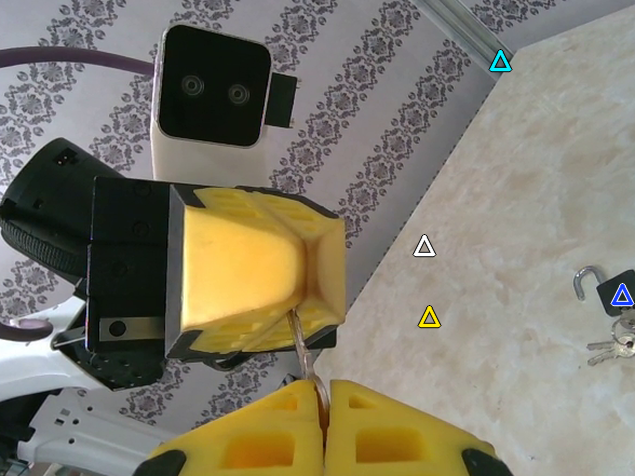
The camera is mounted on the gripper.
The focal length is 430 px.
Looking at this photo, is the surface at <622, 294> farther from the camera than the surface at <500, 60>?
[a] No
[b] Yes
a
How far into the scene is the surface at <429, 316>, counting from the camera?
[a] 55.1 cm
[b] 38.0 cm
a
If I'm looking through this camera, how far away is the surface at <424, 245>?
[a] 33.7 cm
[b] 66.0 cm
b
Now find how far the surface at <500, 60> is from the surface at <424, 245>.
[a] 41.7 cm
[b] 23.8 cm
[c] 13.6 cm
a
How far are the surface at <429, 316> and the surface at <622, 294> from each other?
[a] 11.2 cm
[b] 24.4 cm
b
